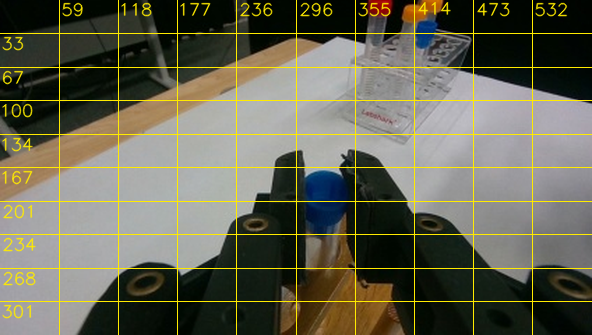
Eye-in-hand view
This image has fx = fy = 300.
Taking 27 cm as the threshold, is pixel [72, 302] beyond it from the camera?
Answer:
no
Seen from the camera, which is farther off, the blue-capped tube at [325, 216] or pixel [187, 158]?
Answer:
Pixel [187, 158] is more distant.
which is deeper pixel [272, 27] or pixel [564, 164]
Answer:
Farther: pixel [272, 27]
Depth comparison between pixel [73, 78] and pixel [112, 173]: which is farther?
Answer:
Pixel [73, 78] is the farther one.
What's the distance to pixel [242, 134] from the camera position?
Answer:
That's 33.0 cm.
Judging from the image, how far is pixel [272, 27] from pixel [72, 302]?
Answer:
Estimated: 135.6 cm.
